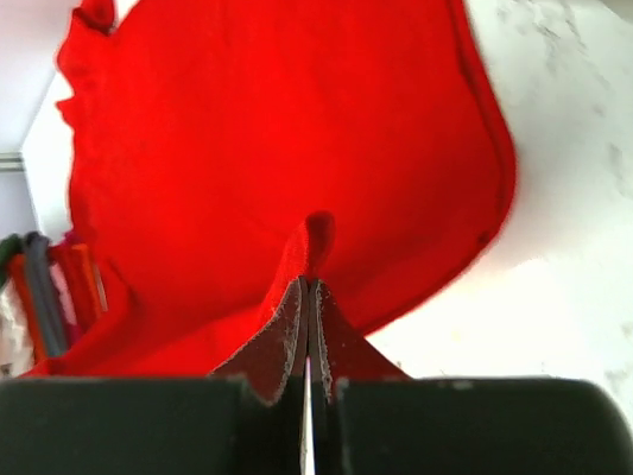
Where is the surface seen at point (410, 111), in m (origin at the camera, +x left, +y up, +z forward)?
(-0.053, 0.072, 0.263)

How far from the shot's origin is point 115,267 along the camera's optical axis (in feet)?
1.959

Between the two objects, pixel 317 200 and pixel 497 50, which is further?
pixel 317 200

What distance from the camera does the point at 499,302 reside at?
9.58 inches

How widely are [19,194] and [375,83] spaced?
2.891 feet

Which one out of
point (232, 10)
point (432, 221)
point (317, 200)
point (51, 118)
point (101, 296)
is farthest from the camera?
point (51, 118)

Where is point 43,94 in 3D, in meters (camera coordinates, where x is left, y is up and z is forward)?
(0.432, 0.226, 0.721)

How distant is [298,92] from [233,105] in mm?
81

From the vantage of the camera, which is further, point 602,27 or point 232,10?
point 232,10

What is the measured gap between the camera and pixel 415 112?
0.261m

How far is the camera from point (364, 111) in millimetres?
286

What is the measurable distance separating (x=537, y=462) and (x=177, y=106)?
459 mm

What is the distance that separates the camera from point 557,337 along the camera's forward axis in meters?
0.225

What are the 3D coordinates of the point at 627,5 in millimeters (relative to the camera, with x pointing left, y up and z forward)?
(-127, 95, 185)

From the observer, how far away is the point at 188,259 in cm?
46.8

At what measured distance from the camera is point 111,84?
21.12 inches

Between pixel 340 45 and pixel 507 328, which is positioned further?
pixel 340 45

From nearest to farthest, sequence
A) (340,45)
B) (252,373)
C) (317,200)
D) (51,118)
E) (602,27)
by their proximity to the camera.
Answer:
(252,373)
(602,27)
(340,45)
(317,200)
(51,118)

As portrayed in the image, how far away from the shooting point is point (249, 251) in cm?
39.5

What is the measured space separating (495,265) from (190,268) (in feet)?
1.043

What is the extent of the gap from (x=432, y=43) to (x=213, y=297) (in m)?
0.307

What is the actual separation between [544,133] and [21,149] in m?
0.937

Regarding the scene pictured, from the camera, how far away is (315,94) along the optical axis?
31.1 cm
